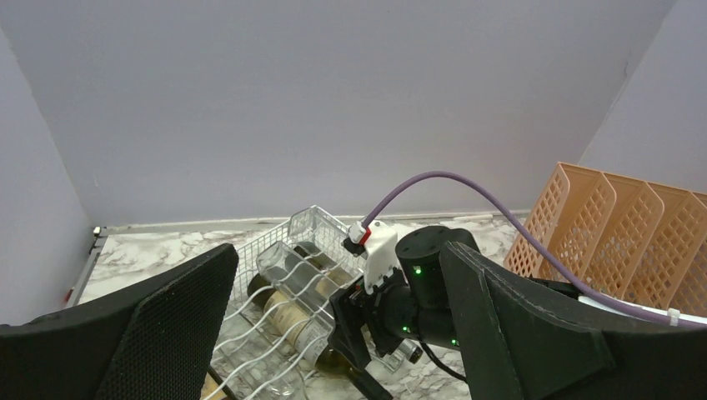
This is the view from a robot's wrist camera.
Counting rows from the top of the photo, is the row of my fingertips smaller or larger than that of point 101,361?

Smaller.

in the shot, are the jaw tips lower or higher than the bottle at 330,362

Higher.

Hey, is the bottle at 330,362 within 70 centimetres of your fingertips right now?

Yes.

